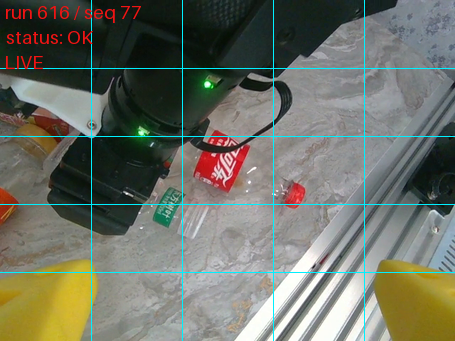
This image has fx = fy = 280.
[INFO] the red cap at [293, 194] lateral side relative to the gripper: right
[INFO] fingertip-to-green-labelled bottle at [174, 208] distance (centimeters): 19.2
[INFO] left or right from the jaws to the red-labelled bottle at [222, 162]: left
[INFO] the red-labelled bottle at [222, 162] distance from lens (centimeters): 30.2
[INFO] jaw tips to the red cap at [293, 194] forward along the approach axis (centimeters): 21.3
